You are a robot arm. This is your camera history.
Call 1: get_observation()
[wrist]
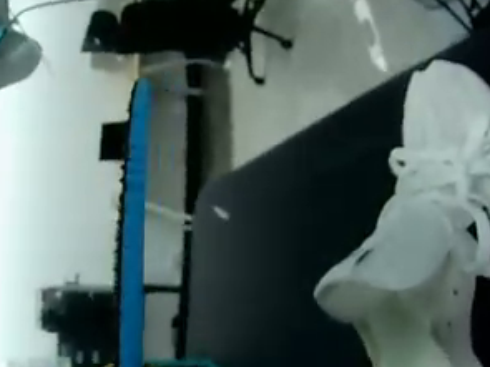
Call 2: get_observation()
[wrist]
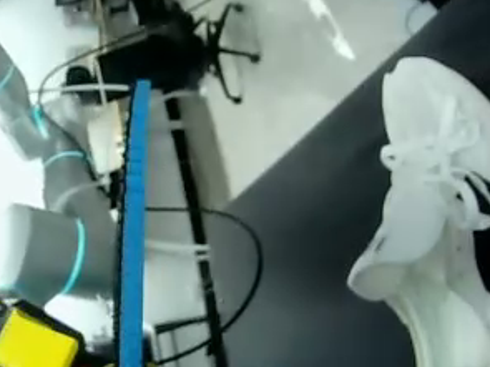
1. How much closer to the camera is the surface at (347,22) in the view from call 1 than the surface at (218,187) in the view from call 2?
144 centimeters.
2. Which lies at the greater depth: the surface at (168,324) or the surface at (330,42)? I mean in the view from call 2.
The surface at (168,324).
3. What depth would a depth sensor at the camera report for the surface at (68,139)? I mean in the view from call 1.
Around 290 centimeters.
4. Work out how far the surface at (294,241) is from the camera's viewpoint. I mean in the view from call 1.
Around 47 centimeters.
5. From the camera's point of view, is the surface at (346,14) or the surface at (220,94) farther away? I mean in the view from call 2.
The surface at (220,94).
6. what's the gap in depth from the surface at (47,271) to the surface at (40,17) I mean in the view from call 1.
Around 40 centimeters.
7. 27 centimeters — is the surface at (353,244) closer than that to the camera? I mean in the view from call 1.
No.
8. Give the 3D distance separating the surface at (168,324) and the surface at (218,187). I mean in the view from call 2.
Around 128 centimeters.
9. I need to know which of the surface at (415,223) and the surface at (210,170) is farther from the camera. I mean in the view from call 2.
The surface at (210,170).
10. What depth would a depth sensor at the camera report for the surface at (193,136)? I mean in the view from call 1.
Around 350 centimeters.
